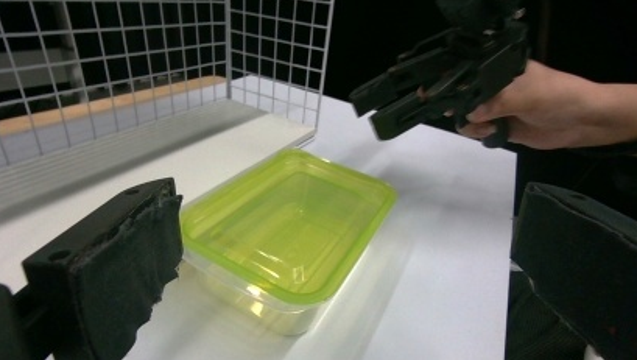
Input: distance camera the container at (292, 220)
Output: Depth: 302 mm.
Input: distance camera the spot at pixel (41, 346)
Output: Depth: 53 mm.
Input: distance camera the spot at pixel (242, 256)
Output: Depth: 255 mm.
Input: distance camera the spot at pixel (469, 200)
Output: Depth: 376 mm.
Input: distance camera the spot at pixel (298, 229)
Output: Depth: 292 mm.
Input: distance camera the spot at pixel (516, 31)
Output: Depth: 243 mm.
